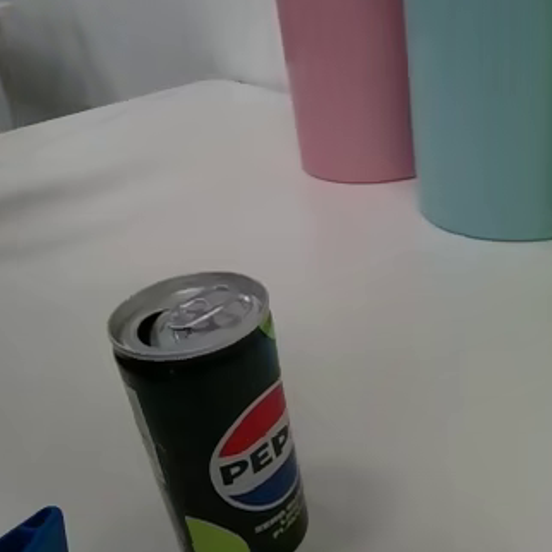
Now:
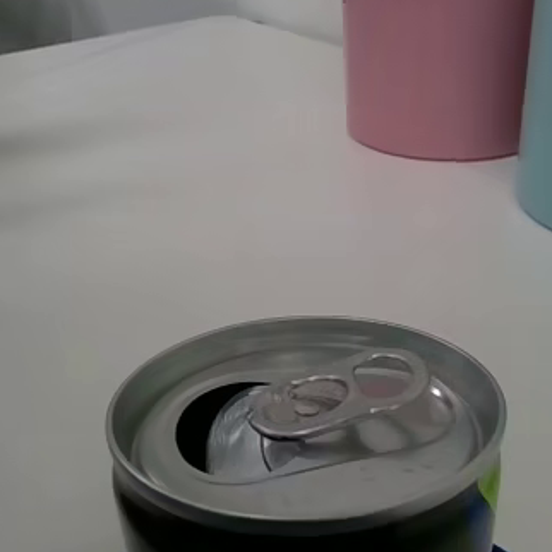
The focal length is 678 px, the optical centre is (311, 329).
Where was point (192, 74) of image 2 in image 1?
[185, 131]
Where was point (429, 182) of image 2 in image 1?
[356, 199]
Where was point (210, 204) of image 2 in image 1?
[192, 226]
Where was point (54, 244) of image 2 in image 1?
[78, 260]
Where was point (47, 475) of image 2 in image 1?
[78, 389]
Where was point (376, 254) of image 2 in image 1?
[307, 250]
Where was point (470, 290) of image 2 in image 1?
[368, 267]
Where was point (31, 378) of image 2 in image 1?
[66, 339]
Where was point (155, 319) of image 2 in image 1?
hidden
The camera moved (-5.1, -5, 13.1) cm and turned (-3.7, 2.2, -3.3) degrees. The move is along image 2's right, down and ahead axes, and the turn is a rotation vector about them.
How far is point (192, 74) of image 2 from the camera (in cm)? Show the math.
Match in image 1: (185, 131)
Lens distortion: small
Without the rotation = (185, 131) rotated by (3.7, -2.2, 3.3) degrees = (168, 73)
Parallax in x = 168 - 192 = -24 px
Pixels from centre = 168 - 311 = -143 px
Depth = (focal length * move right - pixels from centre * move ahead) / parallax = (678 * (-5.1) - (-143) * 13.1) / (-24) = (-3457.8 - (-1873.3)) / (-24) = -1584.5 / (-24) = 66.0 cm
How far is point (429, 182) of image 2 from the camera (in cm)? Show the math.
Match in image 1: (356, 199)
Lens distortion: small
Without the rotation = (356, 199) rotated by (3.7, -2.2, 3.3) degrees = (339, 155)
Parallax in x = 339 - 429 = -90 px
Pixels from centre = 339 - 311 = 28 px
Depth = (focal length * move right - pixels from centre * move ahead) / parallax = (678 * (-5.1) - 28 * 13.1) / (-90) = (-3457.8 - 366.8) / (-90) = -3824.6 / (-90) = 42.5 cm
